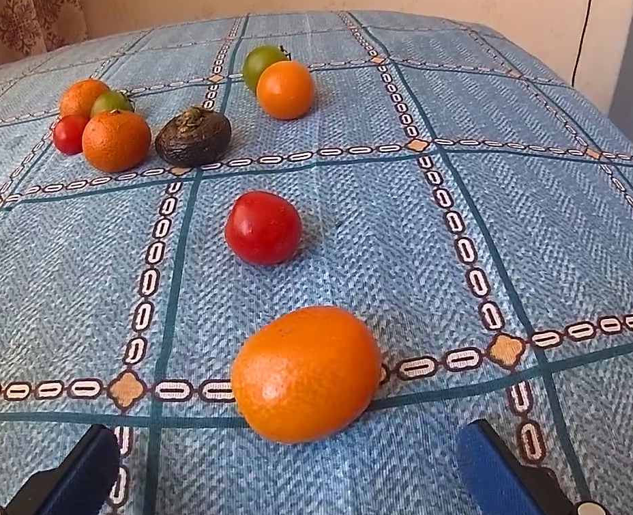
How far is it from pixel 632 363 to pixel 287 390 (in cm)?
12.5

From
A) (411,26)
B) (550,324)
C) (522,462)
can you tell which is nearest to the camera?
(522,462)

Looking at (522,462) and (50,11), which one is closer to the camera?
(522,462)

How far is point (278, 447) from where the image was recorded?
0.368ft

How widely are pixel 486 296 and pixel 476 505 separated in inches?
2.98

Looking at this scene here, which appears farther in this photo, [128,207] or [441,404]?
[128,207]

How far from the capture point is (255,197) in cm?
15.5

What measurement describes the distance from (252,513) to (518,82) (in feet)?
1.16

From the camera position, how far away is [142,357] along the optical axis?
0.13m

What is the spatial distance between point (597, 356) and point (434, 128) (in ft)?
0.52

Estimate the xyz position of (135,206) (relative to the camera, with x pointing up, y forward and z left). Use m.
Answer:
(0.026, 0.191, 0.087)

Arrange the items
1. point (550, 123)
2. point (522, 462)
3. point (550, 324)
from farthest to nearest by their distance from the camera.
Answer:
point (550, 123)
point (550, 324)
point (522, 462)

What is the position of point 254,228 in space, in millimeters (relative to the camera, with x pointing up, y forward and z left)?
(11, 150, 22)

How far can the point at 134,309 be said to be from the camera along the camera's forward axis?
148 mm

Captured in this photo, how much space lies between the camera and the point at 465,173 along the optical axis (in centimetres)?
19.7

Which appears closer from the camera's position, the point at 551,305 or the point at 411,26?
the point at 551,305

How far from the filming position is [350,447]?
10.9 cm

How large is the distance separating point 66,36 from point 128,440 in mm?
1225

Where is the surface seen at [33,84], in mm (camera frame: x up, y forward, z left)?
(191, 338, 287)

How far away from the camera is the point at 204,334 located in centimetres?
14.0

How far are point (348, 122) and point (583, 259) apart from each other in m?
0.15

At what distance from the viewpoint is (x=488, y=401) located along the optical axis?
0.12m

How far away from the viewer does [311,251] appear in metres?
0.17
